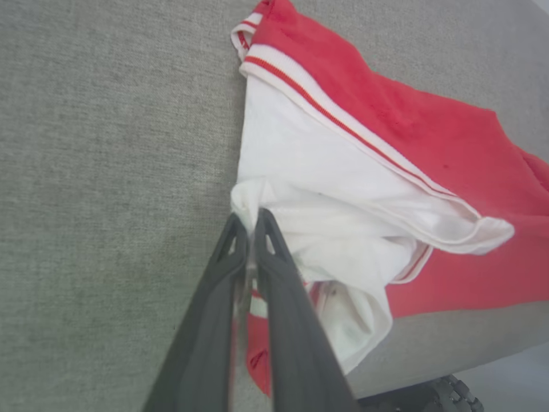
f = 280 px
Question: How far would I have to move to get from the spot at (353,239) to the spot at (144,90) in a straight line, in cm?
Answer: 13 centimetres

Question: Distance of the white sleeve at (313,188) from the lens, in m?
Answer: 0.15 metres

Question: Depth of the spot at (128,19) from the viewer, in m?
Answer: 0.13 metres

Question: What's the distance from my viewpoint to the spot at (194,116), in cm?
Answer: 14 centimetres

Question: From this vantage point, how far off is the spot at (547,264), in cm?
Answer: 27 centimetres

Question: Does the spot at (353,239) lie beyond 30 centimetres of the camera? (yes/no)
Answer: No

